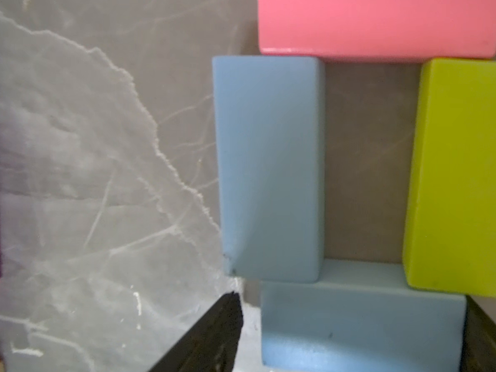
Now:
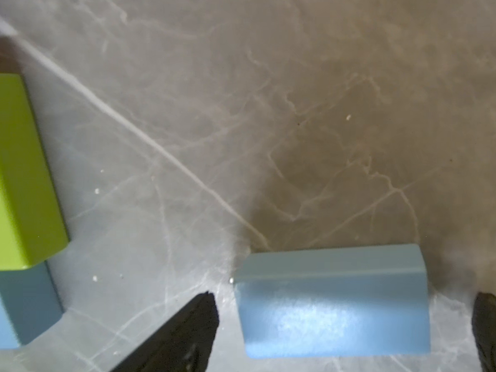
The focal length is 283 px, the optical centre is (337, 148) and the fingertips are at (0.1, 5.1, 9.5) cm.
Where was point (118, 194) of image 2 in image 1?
out of view
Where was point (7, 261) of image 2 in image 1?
[494, 287]
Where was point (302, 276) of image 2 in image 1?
out of view
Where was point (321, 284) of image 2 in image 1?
out of view
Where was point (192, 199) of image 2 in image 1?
out of view
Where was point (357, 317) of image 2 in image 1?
out of view
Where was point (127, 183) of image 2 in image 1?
out of view
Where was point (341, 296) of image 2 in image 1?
out of view
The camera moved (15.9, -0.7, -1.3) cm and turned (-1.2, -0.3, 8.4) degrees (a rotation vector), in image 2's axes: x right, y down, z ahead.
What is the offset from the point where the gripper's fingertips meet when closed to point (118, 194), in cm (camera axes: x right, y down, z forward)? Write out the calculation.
In image 1: out of view, so can't triangulate
Estimated depth: about 10.3 cm
Right of the camera = (x - centre x) * depth / focal length = (118 - 337) * 10.3 / 283 = -8.0 cm
Down from the camera = (y - centre y) * depth / focal length = (194 - 148) * 10.3 / 283 = 1.7 cm
Offset = (right, down, depth) - fingertips = (-8.0, 1.7, 10.3) - (0.1, 5.1, 9.5) = (-8.1, -3.4, 0.8) cm
Between the fingers? no
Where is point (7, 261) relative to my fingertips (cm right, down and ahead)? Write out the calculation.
In image 1: (494, 287)
Lens distortion: small
With the camera's turn undone = (494, 287) rotated by (1.2, 0.3, -8.4) degrees = (513, 256)
Disparity in x = 513 - 7 = 506 px
Pixels from centre = 513 - 337 = 176 px
Depth = (focal length * move right - pixels from centre * move ahead) / disparity = (283 * 15.9 - 176 * (-1.3)) / 506 = (4499.7 - (-228.8)) / 506 = 4728.5 / 506 = 9.3 cm
Right of the camera: about -10.9 cm
Down from the camera: about 3.5 cm
Offset = (right, down, depth) - fingertips = (-10.9, 3.5, 9.3) - (0.1, 5.1, 9.5) = (-11.0, -1.6, -0.2) cm
Between the fingers? no
